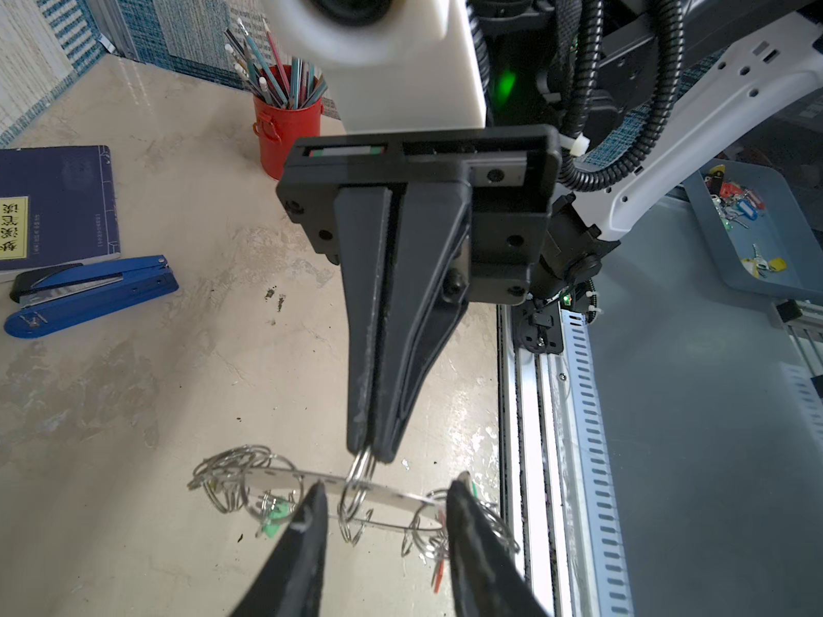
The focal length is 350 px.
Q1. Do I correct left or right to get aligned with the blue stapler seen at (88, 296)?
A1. left

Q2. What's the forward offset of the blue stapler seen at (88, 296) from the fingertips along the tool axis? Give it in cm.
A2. 27.5 cm

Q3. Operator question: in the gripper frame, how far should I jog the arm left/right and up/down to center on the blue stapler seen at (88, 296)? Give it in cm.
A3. left 31.4 cm, down 7.8 cm

